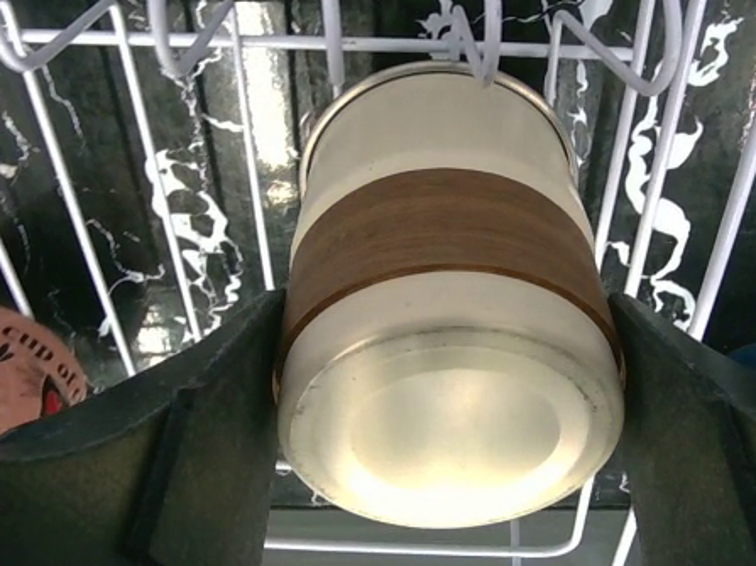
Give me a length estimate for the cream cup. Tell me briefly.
Looks like 0.106 m.
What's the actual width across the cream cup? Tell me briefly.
0.059 m or so.
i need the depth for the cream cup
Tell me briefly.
About 0.104 m.
